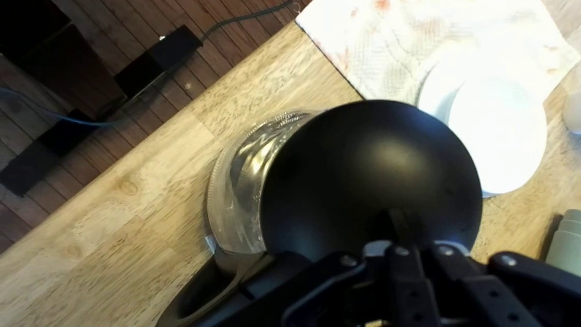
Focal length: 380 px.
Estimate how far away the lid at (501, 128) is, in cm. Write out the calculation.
Actual size ~ 13.2 cm
Opposite edges: (476, 78), (528, 179)
Apparent size = sqrt((528 - 476)**2 + (179 - 78)**2) = 114 px
Distance from the camera = focal length * actual size / apparent size = 380 * 13.2 / 114 = 44.0 cm
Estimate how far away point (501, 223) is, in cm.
48.8
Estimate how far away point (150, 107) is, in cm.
114.6
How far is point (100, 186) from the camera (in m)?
0.329
